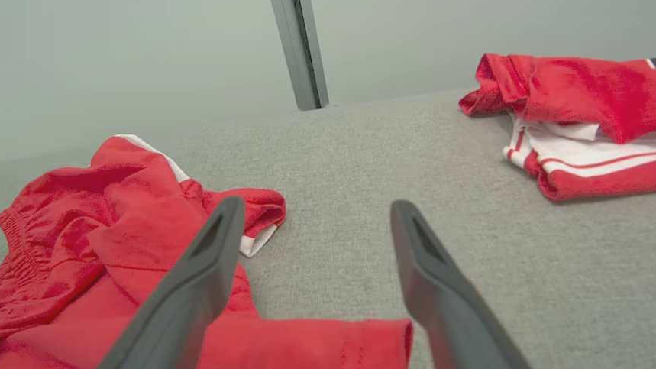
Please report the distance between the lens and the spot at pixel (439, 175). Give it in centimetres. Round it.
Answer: Looking through the camera, the spot at pixel (439, 175) is about 27 centimetres away.
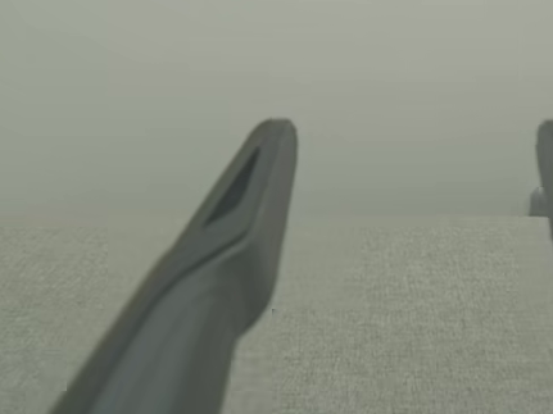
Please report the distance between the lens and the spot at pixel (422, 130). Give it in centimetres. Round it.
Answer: Looking through the camera, the spot at pixel (422, 130) is about 69 centimetres away.
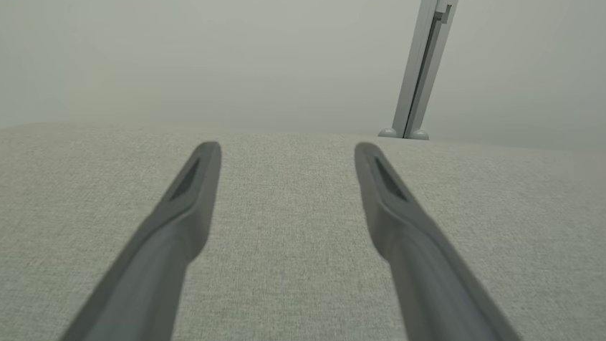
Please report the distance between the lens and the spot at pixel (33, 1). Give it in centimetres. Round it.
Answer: Looking through the camera, the spot at pixel (33, 1) is about 63 centimetres away.
